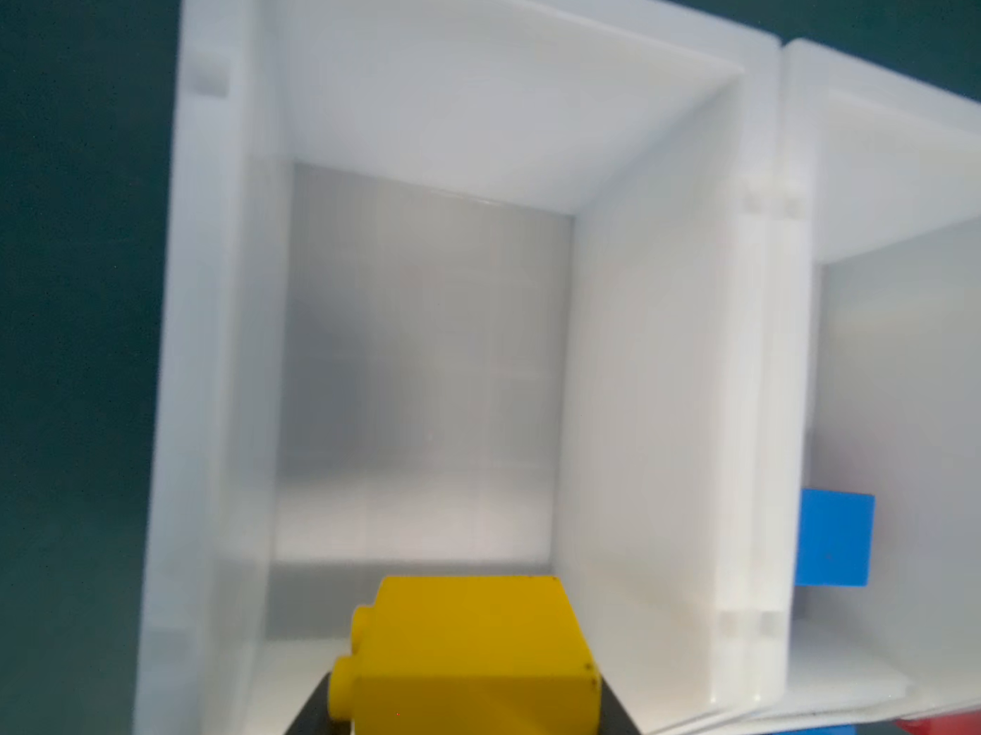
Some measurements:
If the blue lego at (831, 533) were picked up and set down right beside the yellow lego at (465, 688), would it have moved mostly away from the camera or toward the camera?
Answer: toward the camera
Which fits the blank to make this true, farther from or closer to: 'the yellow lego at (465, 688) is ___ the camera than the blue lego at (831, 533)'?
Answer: closer to
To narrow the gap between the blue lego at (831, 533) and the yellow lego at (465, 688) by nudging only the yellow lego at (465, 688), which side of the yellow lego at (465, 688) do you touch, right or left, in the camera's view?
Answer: left
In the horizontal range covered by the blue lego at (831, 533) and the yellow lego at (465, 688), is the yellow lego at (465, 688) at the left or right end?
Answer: left
